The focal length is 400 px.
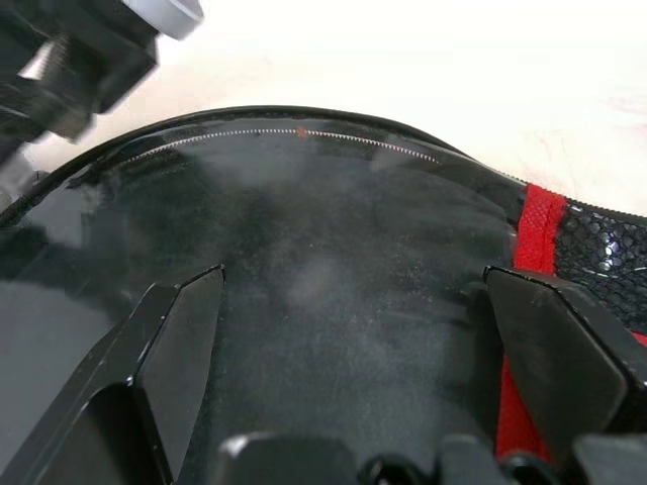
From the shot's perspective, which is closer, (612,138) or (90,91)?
(90,91)

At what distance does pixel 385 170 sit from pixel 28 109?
0.105 meters

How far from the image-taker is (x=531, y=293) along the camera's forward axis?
8.2cm

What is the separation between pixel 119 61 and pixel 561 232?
0.441ft

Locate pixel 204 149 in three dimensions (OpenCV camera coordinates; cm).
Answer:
(-4.2, -3.4, 14.0)

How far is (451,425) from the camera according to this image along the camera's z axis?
88mm

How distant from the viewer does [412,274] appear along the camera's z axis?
11.2cm

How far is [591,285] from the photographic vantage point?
0.103 m

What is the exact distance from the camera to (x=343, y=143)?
5.51 inches

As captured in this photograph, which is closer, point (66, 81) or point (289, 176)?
point (66, 81)

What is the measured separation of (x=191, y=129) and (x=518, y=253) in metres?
0.115

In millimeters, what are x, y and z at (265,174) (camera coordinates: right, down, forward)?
(-19, -23, 134)

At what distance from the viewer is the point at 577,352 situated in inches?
2.67

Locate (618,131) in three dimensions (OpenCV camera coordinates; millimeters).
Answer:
(126, -48, 169)

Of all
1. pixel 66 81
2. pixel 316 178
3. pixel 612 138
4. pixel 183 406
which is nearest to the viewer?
pixel 183 406

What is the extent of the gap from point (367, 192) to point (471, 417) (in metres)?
0.072

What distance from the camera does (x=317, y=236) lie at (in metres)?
0.120

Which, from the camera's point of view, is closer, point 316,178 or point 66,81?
point 66,81

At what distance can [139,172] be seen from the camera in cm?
13.5

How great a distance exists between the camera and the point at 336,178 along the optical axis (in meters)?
0.133

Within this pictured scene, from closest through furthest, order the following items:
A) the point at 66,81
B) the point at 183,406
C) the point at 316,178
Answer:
the point at 183,406, the point at 66,81, the point at 316,178
